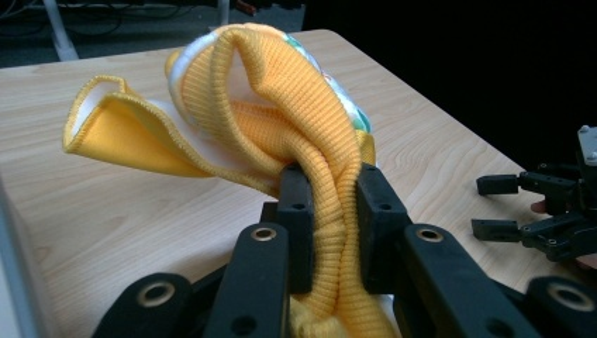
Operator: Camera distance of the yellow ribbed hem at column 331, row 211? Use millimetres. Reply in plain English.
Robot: The estimated depth of the yellow ribbed hem at column 331, row 211 from the camera is 91 millimetres.
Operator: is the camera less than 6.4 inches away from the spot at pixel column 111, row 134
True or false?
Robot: True
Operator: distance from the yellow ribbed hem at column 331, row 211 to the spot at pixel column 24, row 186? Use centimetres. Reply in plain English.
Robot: The segment joining the yellow ribbed hem at column 331, row 211 and the spot at pixel column 24, row 186 has a length of 27.4 centimetres.
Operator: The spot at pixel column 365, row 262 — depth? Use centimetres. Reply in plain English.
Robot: The distance from the camera to the spot at pixel column 365, row 262 is 8.2 centimetres.
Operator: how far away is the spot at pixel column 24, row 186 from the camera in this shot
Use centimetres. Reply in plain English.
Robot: The z-distance from the camera to the spot at pixel column 24, row 186 is 24.2 centimetres.
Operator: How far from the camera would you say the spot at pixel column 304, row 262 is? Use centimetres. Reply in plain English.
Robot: The z-distance from the camera to the spot at pixel column 304, row 262 is 8.0 centimetres.
